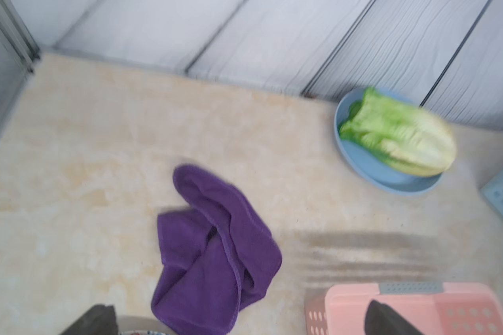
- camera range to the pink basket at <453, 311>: 13.0 in
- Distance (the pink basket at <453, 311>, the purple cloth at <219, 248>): 11.8 in
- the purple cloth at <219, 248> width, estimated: 5.7 in
